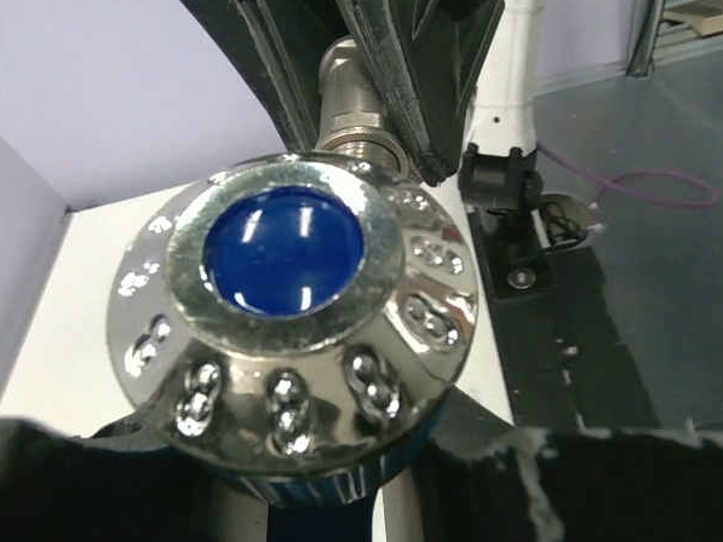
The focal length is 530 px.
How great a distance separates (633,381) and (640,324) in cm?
6.7

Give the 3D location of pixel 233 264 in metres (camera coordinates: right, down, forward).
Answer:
(-0.016, -0.001, 0.063)

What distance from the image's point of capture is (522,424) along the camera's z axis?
533 mm

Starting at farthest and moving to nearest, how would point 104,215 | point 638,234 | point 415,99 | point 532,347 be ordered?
point 104,215 > point 638,234 > point 532,347 > point 415,99

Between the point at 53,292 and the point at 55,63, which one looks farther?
the point at 53,292

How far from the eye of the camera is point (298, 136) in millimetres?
146

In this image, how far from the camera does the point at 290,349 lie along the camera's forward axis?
56 millimetres

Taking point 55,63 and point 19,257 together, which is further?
point 19,257

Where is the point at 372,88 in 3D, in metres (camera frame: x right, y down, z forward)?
(0.003, -0.048, 0.138)

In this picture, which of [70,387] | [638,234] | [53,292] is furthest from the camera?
[53,292]

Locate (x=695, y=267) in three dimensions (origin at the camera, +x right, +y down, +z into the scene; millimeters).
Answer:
(369, -3, 583)

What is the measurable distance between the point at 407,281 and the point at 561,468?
1.25 inches

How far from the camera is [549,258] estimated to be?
63.5 cm

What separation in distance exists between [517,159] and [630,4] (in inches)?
15.20

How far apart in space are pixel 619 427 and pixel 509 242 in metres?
0.239

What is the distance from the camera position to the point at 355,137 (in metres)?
0.128

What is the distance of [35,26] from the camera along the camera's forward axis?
0.733m

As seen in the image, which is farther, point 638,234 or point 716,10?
point 716,10

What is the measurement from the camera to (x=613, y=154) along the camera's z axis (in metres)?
0.707

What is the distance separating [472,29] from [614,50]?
764mm

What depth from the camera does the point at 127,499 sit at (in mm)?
47

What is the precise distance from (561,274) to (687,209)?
172mm

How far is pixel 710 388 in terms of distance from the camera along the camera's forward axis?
0.506 m
